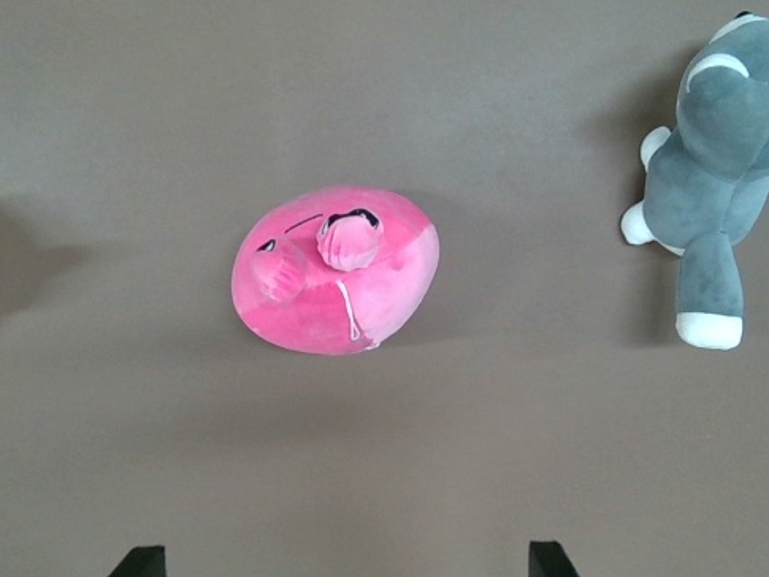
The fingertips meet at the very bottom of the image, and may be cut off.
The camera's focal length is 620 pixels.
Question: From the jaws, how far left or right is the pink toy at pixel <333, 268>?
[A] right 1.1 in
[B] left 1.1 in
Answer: [B] left 1.1 in

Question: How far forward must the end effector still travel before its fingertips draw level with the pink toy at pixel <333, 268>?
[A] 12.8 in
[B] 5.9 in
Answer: [A] 12.8 in

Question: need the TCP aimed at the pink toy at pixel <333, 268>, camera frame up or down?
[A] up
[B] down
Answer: [A] up

